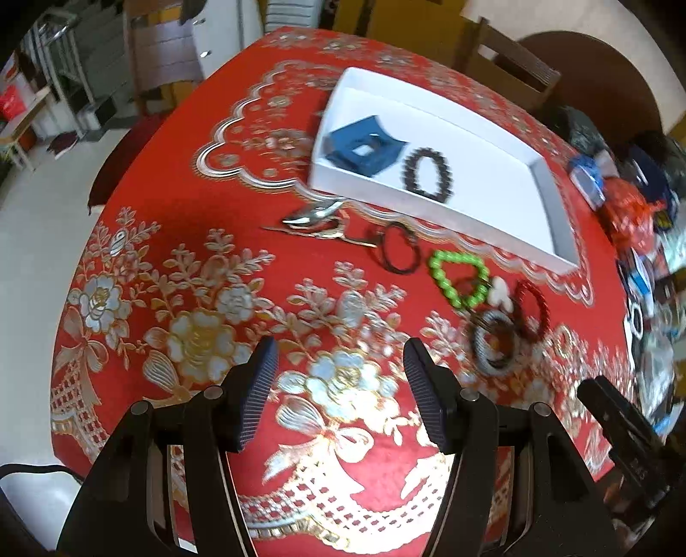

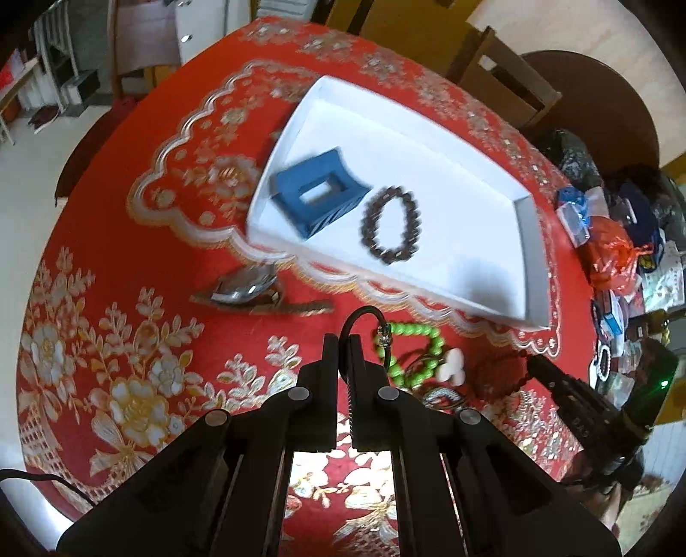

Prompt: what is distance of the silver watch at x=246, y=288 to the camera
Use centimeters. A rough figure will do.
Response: approximately 15 centimetres

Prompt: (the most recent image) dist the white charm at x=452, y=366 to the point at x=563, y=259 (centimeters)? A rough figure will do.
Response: approximately 38 centimetres

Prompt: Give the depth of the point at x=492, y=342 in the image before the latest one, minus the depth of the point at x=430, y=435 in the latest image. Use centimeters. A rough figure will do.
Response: 14 centimetres

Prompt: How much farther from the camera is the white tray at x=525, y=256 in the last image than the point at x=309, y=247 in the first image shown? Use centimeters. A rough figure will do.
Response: 10 centimetres

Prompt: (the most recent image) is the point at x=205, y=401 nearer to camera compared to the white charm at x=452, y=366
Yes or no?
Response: yes

